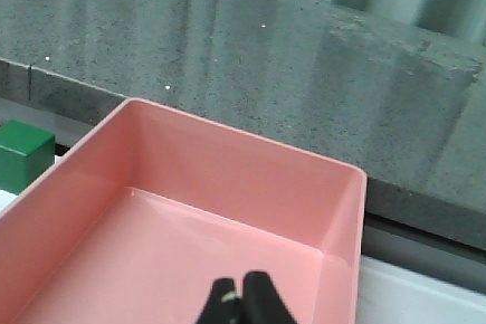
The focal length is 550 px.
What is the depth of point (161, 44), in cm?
67.8
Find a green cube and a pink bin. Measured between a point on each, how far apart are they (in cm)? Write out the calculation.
Green cube: at (18, 151), depth ~ 50.3 cm
Pink bin: at (53, 318), depth ~ 41.1 cm
Difference in the image plane ~ 14.3 cm
Depth difference = 50.3 - 41.1 = 9.2 cm
Total distance = sqrt(difference in the image plane**2 + depth difference**2) = sqrt(14.3**2 + 9.2**2) = 17.0 cm
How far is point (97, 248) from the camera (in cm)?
48.3
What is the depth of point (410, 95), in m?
0.714
